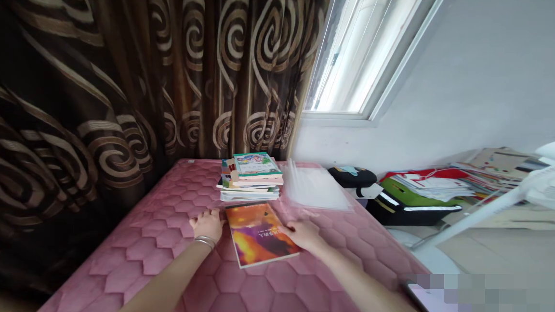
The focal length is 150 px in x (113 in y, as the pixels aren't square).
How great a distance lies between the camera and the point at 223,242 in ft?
1.228

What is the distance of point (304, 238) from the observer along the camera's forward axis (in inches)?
14.69

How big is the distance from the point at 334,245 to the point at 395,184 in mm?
1230

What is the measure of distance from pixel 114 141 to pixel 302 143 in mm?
963

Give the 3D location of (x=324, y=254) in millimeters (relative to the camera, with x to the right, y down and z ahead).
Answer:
(96, 280, 346)

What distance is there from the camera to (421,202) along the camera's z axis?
1.331m

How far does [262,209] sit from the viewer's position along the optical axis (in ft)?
1.637

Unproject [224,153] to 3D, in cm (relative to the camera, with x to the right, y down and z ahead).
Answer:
(-31.3, -2.3, 84.5)

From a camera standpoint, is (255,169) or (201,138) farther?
(201,138)

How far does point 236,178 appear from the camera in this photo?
0.487 m

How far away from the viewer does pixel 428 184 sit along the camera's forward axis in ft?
4.509

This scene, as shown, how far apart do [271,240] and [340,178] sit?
87.5 cm

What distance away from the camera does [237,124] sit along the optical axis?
2.582ft

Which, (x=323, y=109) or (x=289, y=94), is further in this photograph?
(x=323, y=109)

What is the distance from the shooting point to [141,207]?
41.9 cm

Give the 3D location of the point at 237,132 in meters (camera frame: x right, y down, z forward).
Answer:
(-0.221, -0.175, 0.811)

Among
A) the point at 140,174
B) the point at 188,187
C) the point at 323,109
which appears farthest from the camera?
the point at 323,109

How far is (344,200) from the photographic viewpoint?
0.618m

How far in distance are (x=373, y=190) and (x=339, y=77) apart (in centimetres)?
107.6

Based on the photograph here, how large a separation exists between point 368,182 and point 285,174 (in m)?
0.734

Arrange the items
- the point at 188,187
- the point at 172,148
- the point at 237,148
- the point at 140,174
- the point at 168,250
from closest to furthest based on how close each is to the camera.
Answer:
the point at 168,250 → the point at 140,174 → the point at 188,187 → the point at 172,148 → the point at 237,148

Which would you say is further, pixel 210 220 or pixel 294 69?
pixel 294 69

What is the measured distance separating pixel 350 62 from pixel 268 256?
4.686 ft
